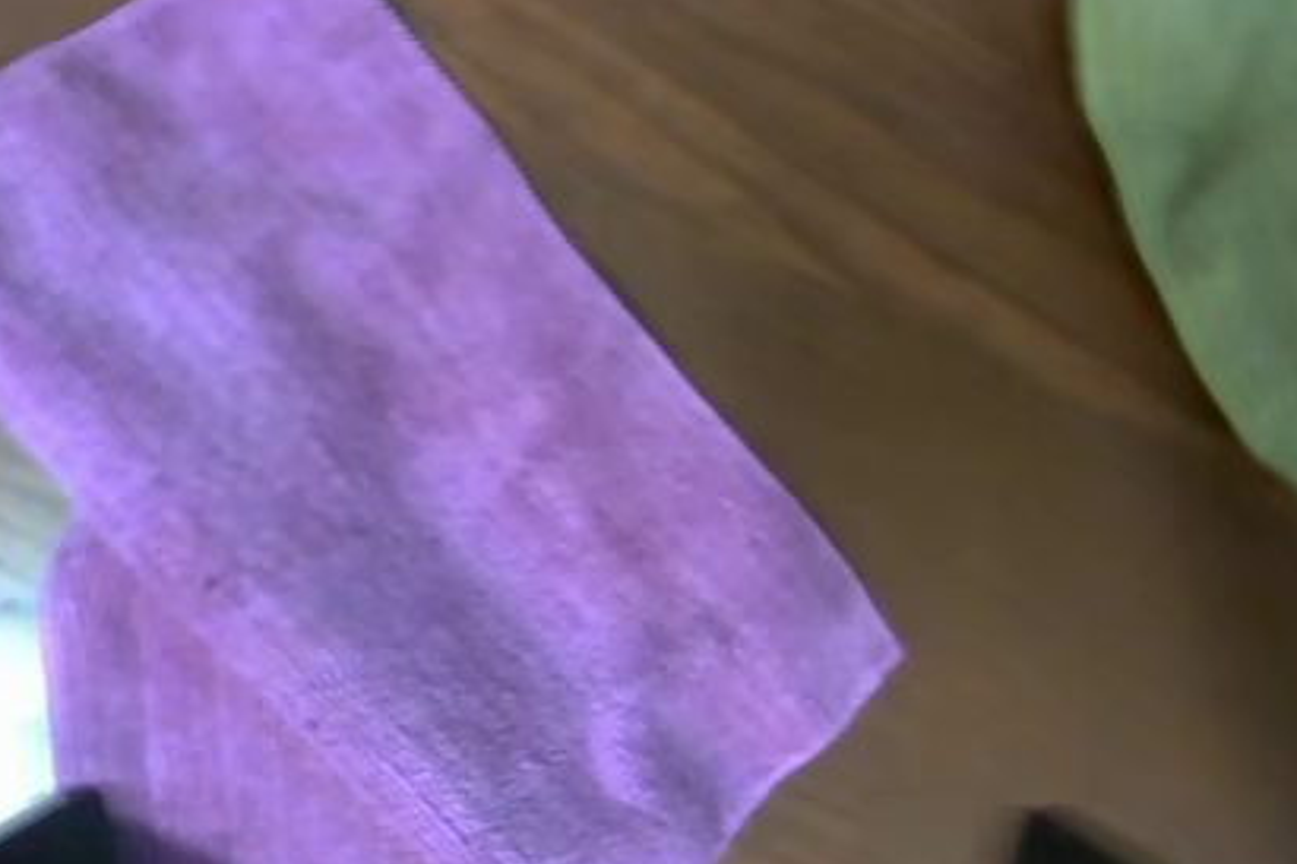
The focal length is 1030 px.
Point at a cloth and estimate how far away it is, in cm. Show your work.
Pixel: (463, 631)
Opposite edges: (49, 662), (638, 328)
Size in the image = √((638 − 49)² + (662 − 328)²) = 677 px
True size ≈ 19.4 cm
Distance from the camera = focal length × true size ÷ size in the image = 1030 × 19.4 ÷ 677 = 29.5 cm
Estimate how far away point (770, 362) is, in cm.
30.8
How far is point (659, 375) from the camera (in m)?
0.30
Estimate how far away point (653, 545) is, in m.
0.30
